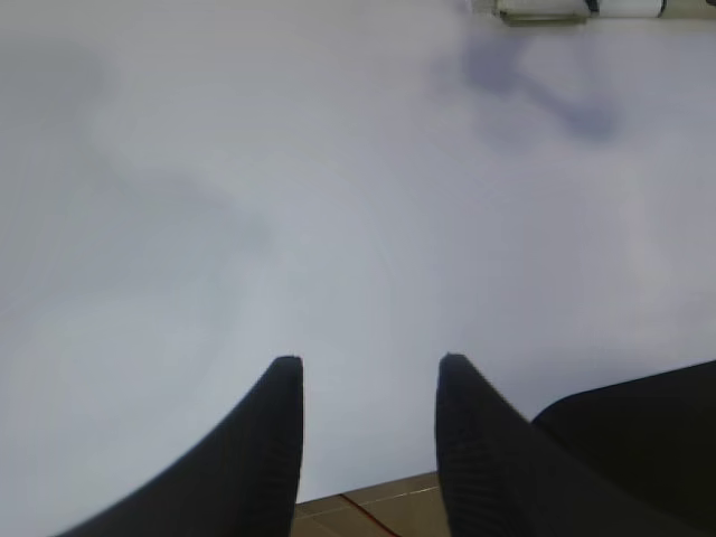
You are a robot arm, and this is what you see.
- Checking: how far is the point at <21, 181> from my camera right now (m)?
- 0.324 m
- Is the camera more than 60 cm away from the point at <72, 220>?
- No
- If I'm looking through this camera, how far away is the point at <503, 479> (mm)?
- 74 mm
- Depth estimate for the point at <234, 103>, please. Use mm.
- 309 mm
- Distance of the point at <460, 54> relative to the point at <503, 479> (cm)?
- 26.3 cm
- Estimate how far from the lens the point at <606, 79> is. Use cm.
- 29.0 cm
